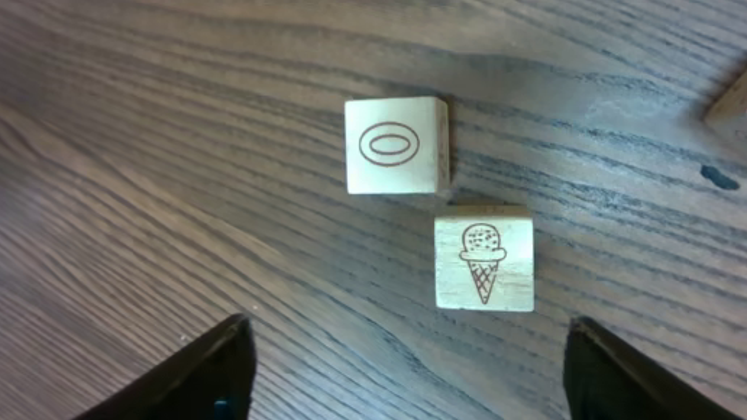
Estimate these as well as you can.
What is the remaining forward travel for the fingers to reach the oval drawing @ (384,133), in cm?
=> I'd say 6.8 cm.
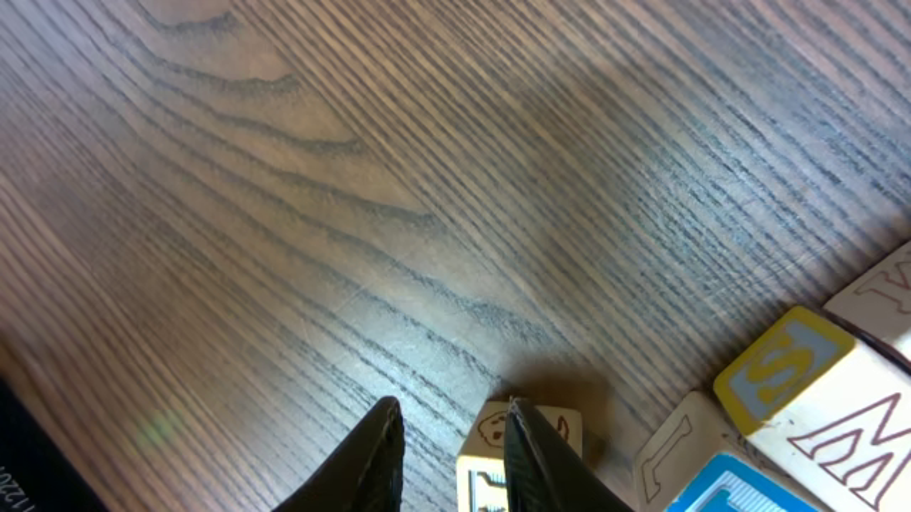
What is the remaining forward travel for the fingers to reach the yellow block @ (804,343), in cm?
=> I'd say 1.3 cm.
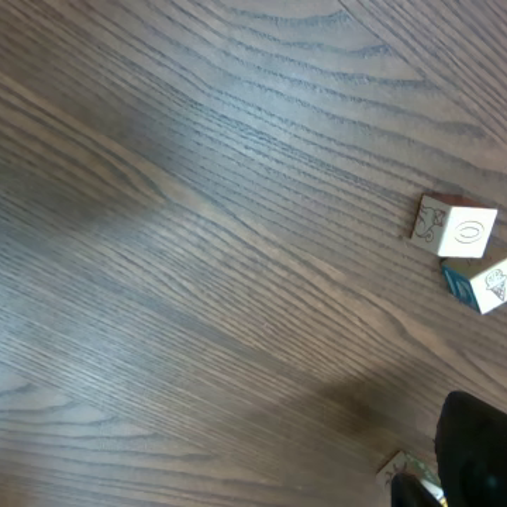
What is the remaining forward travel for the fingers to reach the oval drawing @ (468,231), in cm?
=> I'd say 17.2 cm.
